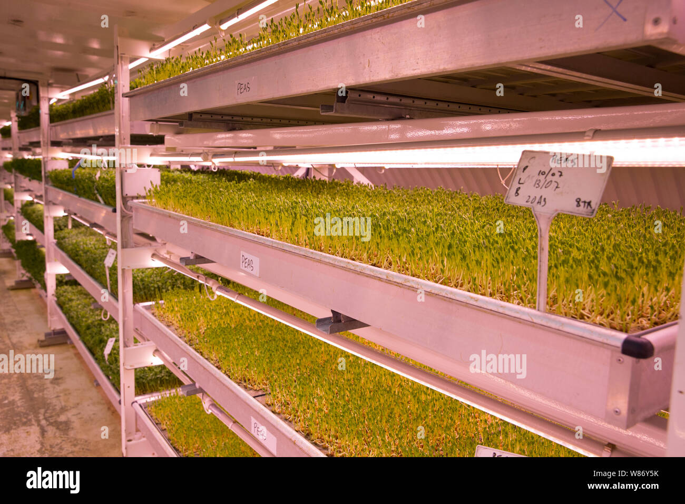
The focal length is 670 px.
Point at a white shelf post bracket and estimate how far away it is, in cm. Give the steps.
Location: (120, 245)
Edge pixels: (117, 26), (127, 451)
Size in the image = sqrt((127 - 117)**2 + (451 - 26)**2) = 425 px
Real size ~ 192.5 cm
Distance from the camera = focal length * real size / size in the image = 670 * 192.5 / 425 = 303.5 cm
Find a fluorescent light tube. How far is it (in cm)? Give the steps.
Location: (180, 40)
Edge pixels: (141, 61), (209, 25)
Size in the image = sqrt((209 - 141)**2 + (61 - 25)**2) = 77 px
Real size ~ 30.0 cm
Distance from the camera = focal length * real size / size in the image = 670 * 30.0 / 77 = 261.0 cm
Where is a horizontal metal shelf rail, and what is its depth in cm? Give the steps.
Location: (456, 330)
Edge pixels: (135, 215), (665, 405)
Size in the image = sqrt((665 - 135)**2 + (405 - 215)**2) = 563 px
Real size ~ 118.4 cm
Distance from the camera = focal length * real size / size in the image = 670 * 118.4 / 563 = 140.9 cm
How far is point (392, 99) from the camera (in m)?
1.93
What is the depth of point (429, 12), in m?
1.44
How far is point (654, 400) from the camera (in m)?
1.28
